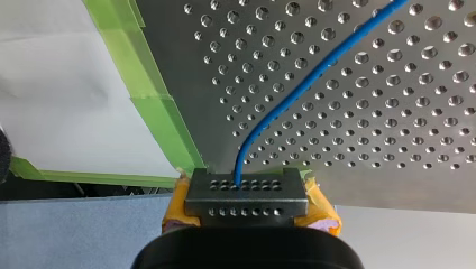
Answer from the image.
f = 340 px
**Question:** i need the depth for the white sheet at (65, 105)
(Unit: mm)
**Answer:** 360

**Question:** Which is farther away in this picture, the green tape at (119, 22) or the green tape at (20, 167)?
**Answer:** green tape at (20, 167)

